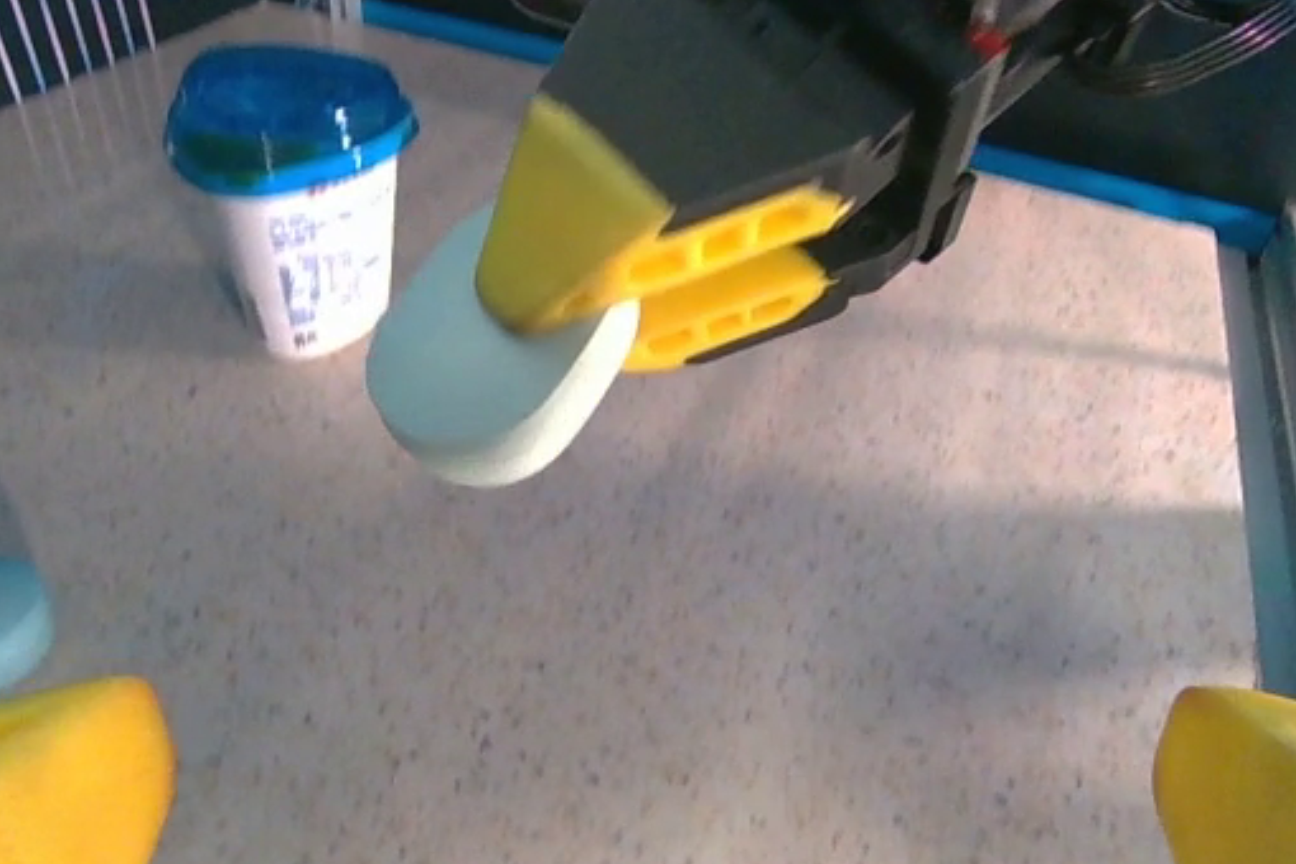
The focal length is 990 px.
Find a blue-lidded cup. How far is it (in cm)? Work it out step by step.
Position in the image: (285, 138)
Edges: (258, 328), (304, 49)
Apparent span = √((304 - 258)² + (328 - 49)²) = 283 px
Real span ≈ 11.8 cm
Depth = focal length × real span / apparent span = 990 × 11.8 / 283 = 41.3 cm
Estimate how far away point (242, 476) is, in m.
0.38
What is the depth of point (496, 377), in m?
0.18
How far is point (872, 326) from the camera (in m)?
0.49
